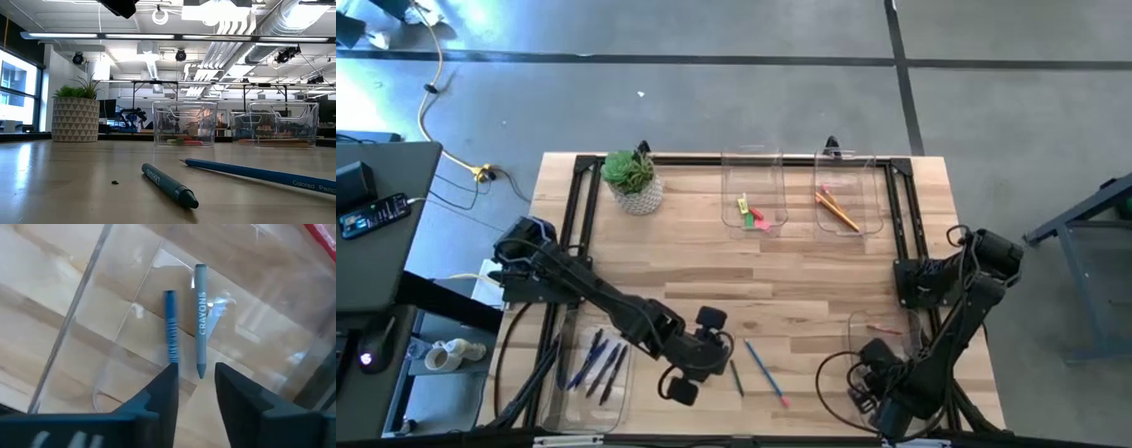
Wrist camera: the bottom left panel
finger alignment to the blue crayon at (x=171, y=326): left by 1.7 centimeters and up by 0.8 centimeters
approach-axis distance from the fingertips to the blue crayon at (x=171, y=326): 5.6 centimeters
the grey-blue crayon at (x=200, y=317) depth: 15.7 centimeters
